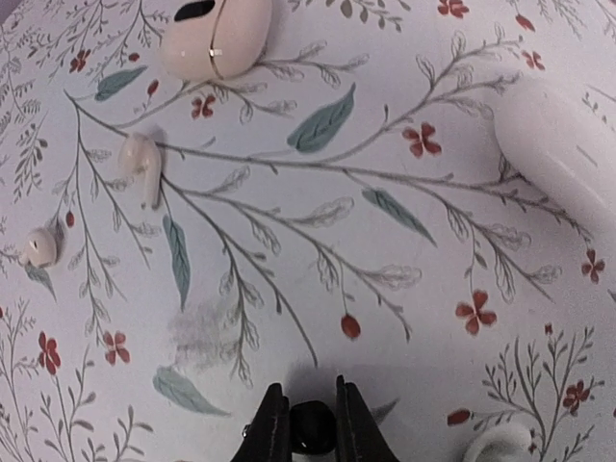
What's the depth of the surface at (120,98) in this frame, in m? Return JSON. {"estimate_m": 0.132}
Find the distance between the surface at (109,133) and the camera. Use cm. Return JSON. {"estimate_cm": 12.9}
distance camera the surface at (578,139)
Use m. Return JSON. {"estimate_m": 0.080}
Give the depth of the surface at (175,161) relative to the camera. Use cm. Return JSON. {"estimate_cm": 12.0}
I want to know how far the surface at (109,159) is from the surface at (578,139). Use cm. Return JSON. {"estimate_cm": 18.3}
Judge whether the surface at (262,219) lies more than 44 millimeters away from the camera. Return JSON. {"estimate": true}
